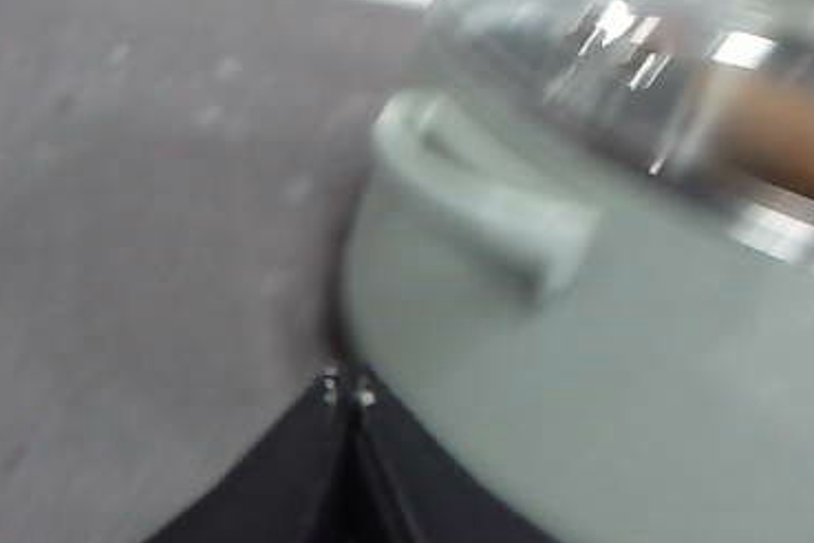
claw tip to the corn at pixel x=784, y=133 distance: 12.1 inches
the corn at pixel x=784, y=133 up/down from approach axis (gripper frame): down: 1.6 inches
